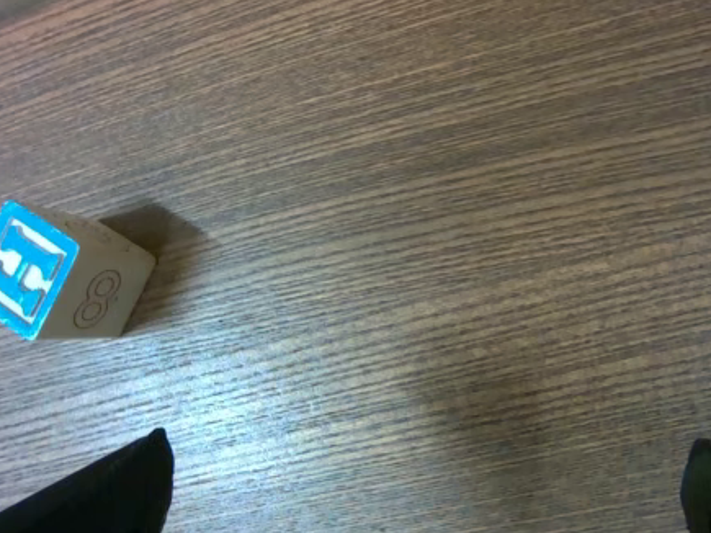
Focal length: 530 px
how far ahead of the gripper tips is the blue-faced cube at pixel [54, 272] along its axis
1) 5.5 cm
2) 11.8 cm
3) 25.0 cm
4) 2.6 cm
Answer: 1)
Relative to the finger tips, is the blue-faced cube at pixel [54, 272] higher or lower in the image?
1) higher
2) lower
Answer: 1)
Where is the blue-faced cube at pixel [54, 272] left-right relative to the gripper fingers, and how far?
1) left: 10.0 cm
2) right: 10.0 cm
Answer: 1)
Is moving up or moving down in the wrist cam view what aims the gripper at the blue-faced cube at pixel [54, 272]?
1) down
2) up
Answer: 2)
